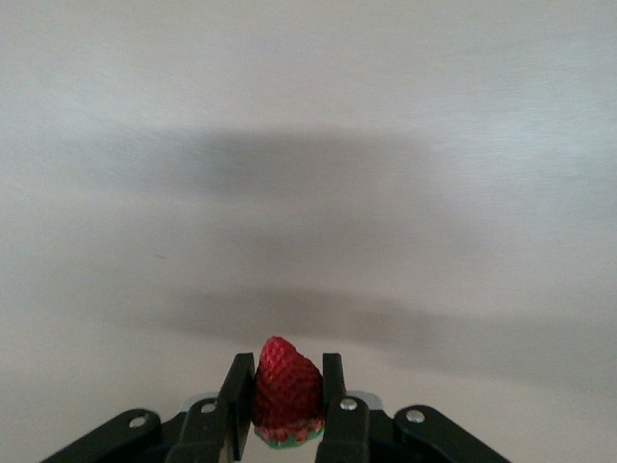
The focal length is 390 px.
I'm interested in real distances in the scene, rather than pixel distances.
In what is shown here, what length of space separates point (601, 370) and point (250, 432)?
20.0 cm

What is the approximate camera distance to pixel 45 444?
0.282 meters

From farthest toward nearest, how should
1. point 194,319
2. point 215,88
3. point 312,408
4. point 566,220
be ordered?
point 194,319 → point 215,88 → point 566,220 → point 312,408

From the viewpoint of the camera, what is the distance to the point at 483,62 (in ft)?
0.589

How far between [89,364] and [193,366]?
7.7 centimetres

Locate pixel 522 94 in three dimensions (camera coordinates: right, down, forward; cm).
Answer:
(10.0, -6.4, 17.9)

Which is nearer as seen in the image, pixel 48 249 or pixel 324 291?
pixel 324 291

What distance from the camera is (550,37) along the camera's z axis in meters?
0.172

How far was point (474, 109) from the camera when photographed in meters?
0.184

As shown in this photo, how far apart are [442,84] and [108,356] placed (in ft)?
0.857

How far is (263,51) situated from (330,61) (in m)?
0.035

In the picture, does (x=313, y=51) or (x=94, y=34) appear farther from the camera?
(x=94, y=34)

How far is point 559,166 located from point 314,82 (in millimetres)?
126

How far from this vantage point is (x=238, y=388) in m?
0.131

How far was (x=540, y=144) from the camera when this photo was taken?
0.182 meters

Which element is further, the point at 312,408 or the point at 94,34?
the point at 94,34

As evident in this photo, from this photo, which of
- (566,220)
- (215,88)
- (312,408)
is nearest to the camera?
(312,408)

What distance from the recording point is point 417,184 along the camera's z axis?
7.74 inches

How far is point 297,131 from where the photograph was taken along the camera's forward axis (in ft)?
0.668

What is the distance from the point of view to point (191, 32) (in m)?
0.205

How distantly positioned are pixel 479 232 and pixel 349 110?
9.1 centimetres

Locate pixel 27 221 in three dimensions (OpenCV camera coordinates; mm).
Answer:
(-182, -6, 251)

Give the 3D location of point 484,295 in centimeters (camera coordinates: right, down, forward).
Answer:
(9.2, 3.4, 20.1)
